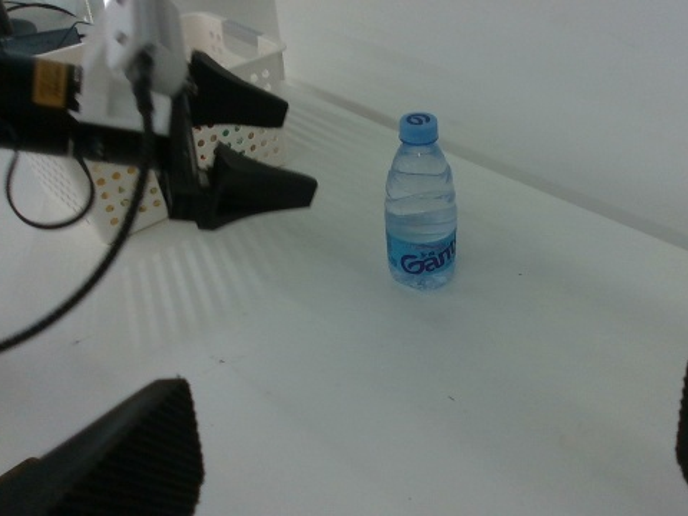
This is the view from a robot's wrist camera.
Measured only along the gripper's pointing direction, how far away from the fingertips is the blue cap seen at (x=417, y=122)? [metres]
Looks like 0.433 m.

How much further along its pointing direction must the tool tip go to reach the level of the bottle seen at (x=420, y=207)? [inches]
Roughly 17.2 in.

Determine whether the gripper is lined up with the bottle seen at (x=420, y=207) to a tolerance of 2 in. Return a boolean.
false

